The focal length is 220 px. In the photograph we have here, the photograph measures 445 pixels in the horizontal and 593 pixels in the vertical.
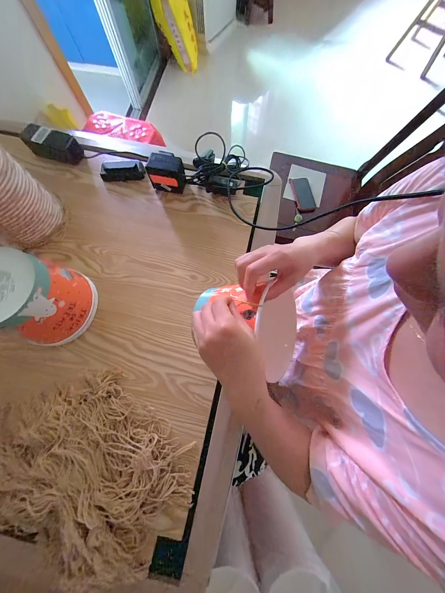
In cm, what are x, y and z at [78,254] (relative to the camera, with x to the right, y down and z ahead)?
(-34.2, -10.1, 51.2)

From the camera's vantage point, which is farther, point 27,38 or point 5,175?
point 27,38

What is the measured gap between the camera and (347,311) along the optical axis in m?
0.306

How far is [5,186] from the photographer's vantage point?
1.352 feet

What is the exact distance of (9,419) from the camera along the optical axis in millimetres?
401

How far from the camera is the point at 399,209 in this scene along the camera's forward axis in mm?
259

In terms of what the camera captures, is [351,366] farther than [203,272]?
No

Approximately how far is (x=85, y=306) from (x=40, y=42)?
1254 millimetres

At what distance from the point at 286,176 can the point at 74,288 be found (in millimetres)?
997

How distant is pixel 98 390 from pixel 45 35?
144.0 centimetres

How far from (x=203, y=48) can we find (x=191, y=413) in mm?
2906

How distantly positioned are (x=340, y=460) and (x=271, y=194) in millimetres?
579

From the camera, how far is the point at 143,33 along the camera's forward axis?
5.206 ft

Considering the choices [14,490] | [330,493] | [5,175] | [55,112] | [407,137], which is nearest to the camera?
[330,493]

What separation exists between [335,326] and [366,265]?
0.315 ft

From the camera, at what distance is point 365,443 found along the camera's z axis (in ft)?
0.774

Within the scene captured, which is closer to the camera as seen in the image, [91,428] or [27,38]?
[91,428]

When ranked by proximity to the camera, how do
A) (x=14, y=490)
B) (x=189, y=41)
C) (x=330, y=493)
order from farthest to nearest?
(x=189, y=41)
(x=14, y=490)
(x=330, y=493)

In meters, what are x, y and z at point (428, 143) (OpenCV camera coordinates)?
(0.648, -0.483, 0.675)

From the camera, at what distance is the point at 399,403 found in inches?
8.49

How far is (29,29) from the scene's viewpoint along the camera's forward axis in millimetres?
853

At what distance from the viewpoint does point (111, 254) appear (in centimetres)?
51.5

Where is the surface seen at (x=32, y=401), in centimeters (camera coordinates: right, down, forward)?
(-36.0, 19.8, 40.9)
